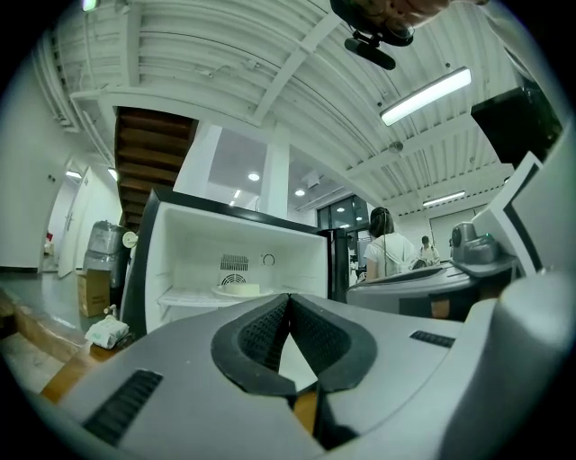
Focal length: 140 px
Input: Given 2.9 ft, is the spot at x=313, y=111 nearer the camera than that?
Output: no
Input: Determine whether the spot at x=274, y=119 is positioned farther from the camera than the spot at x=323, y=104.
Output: yes
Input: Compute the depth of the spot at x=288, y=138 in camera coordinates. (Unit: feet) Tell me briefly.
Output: It's 6.7 ft away.
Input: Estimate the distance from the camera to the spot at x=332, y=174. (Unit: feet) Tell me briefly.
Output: Depth: 9.7 ft.
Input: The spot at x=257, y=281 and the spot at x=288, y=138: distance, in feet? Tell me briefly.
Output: 7.6 ft
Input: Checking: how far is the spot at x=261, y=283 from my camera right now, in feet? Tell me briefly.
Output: Maybe 1.6 ft.
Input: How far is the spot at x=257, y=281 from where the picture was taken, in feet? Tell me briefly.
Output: Approximately 1.6 ft.
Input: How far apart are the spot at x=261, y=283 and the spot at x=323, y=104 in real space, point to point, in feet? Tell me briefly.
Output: My estimate is 8.2 ft.
